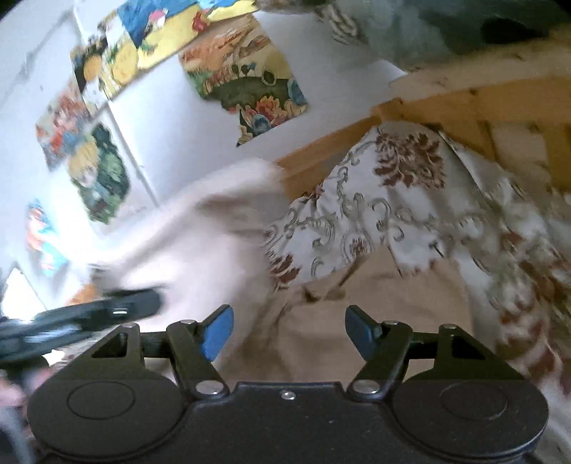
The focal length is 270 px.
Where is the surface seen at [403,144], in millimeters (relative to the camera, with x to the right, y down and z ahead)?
(220, -198, 458)

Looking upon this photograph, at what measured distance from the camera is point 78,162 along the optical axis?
0.682 m

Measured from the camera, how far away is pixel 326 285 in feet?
1.329

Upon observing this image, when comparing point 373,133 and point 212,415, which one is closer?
point 212,415

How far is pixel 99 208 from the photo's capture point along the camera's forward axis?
746 millimetres

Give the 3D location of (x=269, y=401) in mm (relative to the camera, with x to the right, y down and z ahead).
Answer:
(-4, 33, 50)

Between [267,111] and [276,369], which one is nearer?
[276,369]

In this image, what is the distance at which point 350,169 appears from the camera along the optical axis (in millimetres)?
543

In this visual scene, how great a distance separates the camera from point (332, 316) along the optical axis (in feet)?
1.149

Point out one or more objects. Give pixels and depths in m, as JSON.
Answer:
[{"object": "floral bedspread", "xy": [403, 199], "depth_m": 0.399}]

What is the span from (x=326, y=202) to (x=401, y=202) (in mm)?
187

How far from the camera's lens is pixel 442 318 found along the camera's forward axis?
223 mm

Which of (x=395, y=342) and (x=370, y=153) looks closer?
(x=395, y=342)

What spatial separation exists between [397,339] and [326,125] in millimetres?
708

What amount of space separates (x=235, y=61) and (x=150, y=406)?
0.796 metres

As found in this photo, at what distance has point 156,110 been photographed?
25.46 inches

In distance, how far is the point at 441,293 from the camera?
248 mm

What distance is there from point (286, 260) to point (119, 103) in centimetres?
71.8
